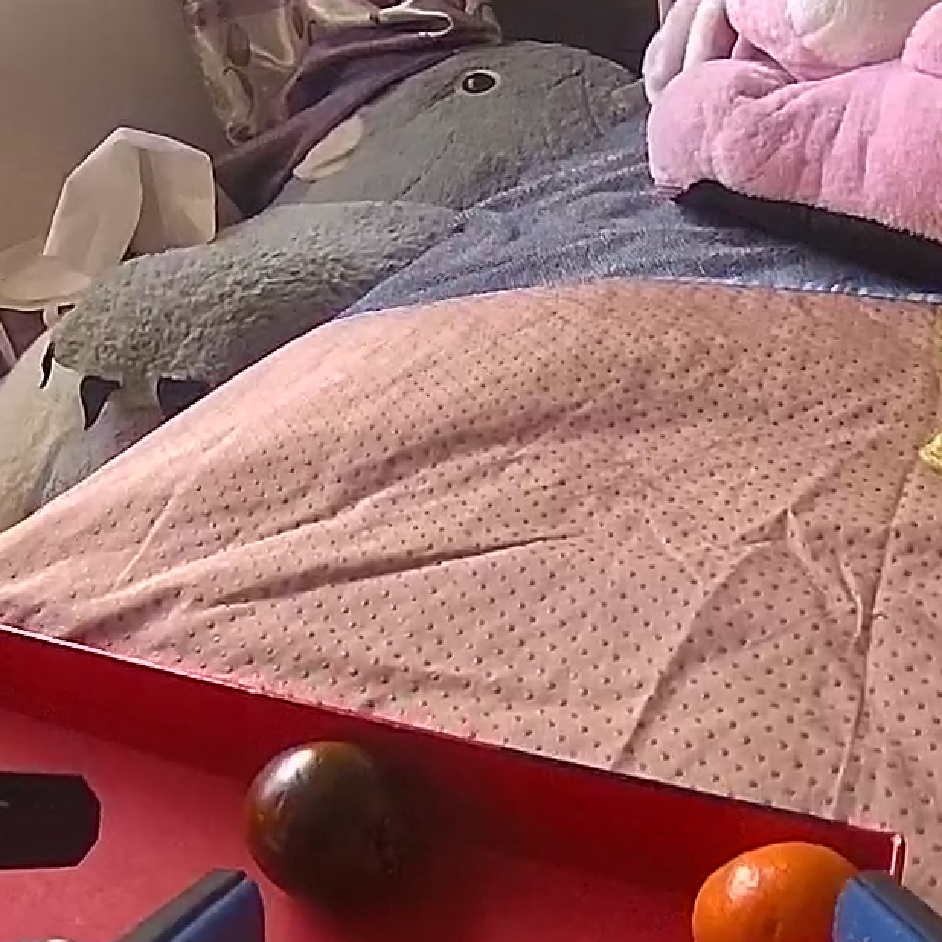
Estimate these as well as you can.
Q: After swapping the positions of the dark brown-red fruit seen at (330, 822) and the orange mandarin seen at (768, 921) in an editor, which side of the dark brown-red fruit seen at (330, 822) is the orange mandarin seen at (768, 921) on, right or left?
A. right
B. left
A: B. left
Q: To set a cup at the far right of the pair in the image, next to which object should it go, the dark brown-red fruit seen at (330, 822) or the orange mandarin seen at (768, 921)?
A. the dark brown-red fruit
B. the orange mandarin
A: B. the orange mandarin
